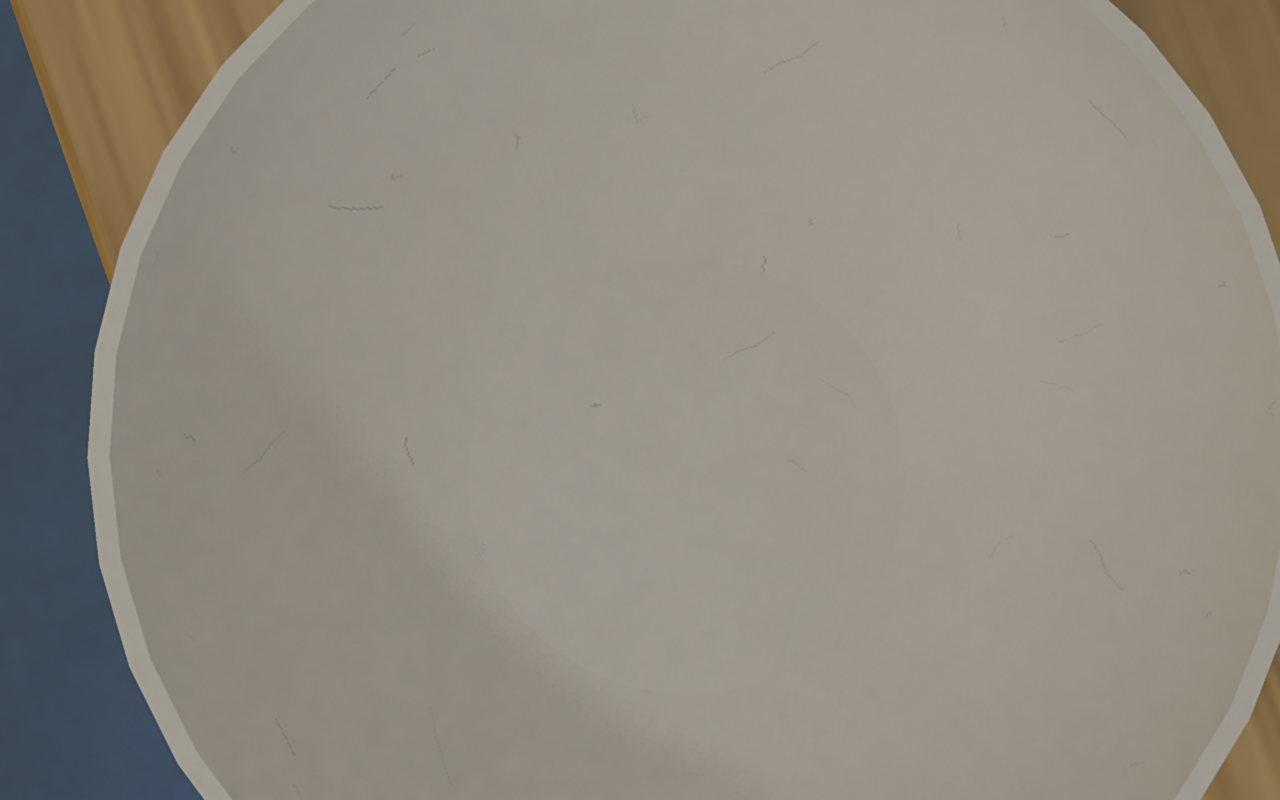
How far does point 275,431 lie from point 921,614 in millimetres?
103

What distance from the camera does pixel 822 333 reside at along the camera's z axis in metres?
0.501

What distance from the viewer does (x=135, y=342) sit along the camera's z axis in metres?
0.449

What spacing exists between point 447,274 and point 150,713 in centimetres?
86.5

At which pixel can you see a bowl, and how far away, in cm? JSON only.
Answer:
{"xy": [694, 408], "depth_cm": 49.9}

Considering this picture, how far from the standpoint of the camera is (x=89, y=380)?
1348 millimetres

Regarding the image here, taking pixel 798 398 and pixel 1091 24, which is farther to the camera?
pixel 798 398

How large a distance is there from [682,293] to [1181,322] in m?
0.079

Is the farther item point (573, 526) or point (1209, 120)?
point (573, 526)

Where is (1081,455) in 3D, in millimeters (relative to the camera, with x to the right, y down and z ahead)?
(67, 8, 487)

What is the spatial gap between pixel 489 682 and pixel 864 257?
8.8cm

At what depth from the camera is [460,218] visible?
1.624 ft

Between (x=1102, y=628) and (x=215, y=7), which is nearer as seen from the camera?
(x=1102, y=628)

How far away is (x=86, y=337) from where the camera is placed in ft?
4.431

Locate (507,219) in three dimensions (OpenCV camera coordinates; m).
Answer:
(-0.021, -0.028, 0.498)

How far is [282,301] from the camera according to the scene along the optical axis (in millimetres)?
480

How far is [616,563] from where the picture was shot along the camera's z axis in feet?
1.626

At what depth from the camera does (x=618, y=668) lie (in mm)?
494
